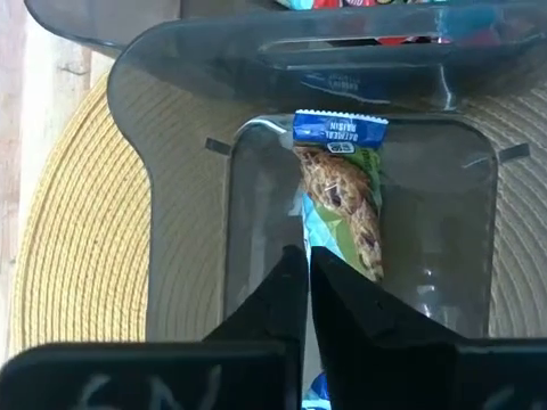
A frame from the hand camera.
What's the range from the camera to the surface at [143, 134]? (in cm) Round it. About 12 cm.
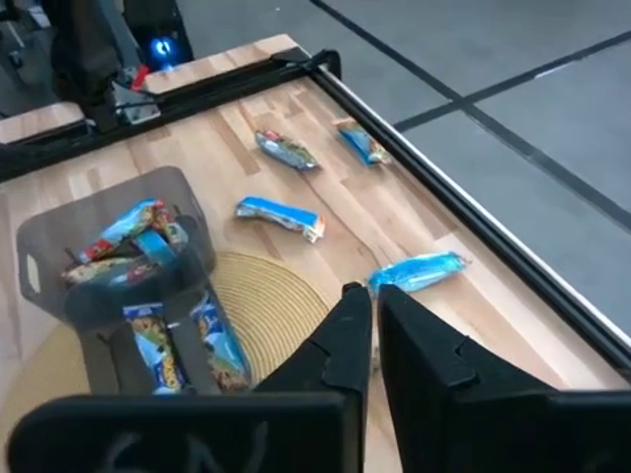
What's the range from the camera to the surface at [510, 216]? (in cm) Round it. About 164 cm.
